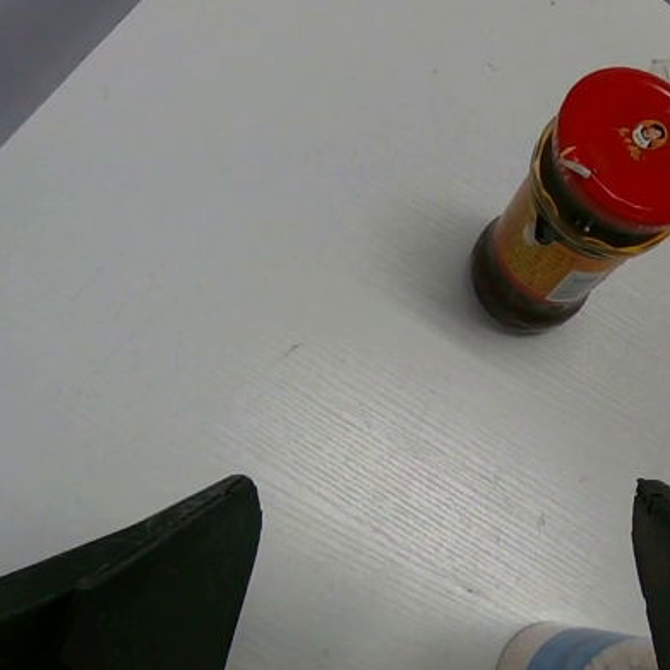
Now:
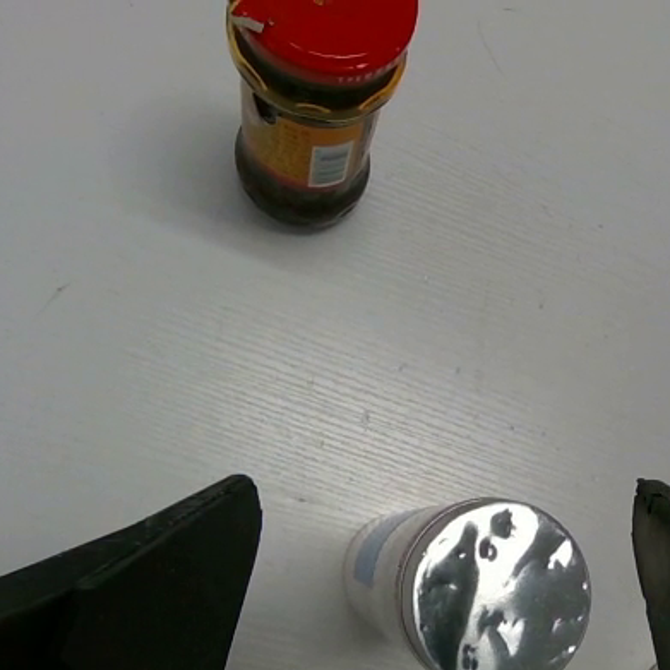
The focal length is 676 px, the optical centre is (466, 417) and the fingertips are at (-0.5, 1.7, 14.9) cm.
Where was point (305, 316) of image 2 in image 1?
[504, 413]
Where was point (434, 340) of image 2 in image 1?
[616, 458]
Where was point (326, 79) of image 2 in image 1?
[623, 224]
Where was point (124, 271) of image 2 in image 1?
[353, 342]
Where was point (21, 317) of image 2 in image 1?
[256, 367]
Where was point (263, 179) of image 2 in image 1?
[502, 283]
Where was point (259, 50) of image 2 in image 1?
[572, 188]
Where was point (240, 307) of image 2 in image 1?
[447, 394]
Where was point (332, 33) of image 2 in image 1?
[640, 188]
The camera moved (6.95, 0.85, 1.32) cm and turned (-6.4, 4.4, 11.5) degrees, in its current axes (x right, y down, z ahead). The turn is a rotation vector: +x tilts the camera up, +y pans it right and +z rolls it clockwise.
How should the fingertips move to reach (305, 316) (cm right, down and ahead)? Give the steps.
In image 1: (504, 413)
Lens distortion: small
With the camera's turn undone = (504, 413) rotated by (6.4, -4.4, -11.5) degrees = (443, 335)
Parallax in x = 443 - 305 = 138 px
Pixels from centre = 443 - 466 = -23 px
Depth = (focal length × move right - pixels from centre × move ahead) / parallax = (676 × 6.95 - (-23) × 1.32) / 138 = (4698.2 - (-30.36)) / 138 = 4728.56 / 138 = 34.3 cm
Right of the camera = (x - centre x) × depth / focal length = (305 - 466) × 34.3 / 676 = -8.2 cm
Down from the camera = (y - centre y) × depth / focal length = (316 - 417) × 34.3 / 676 = -5.1 cm
From the fingertips = (right, down, depth) - fingertips = (-8.2, -5.1, 34.3) - (-0.5, 1.7, 14.9) = (-7.7, -6.8, 19.4) cm
Between the fingers? no
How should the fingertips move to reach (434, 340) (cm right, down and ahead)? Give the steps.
In image 1: (616, 458)
Lens distortion: small
With the camera's turn undone = (616, 458) rotated by (6.4, -4.4, -11.5) degrees = (560, 358)
Parallax in x = 560 - 434 = 126 px
Pixels from centre = 560 - 466 = 94 px
Depth = (focal length × move right - pixels from centre × move ahead) / parallax = (676 × 6.95 - 94 × 1.32) / 126 = (4698.2 - 124.08) / 126 = 4574.12 / 126 = 36.3 cm
Right of the camera = (x - centre x) × depth / focal length = (434 - 466) × 36.3 / 676 = -1.7 cm
Down from the camera = (y - centre y) × depth / focal length = (340 - 417) × 36.3 / 676 = -4.1 cm
From the fingertips = (right, down, depth) - fingertips = (-1.7, -4.1, 36.3) - (-0.5, 1.7, 14.9) = (-1.2, -5.8, 21.4) cm
Between the fingers? no
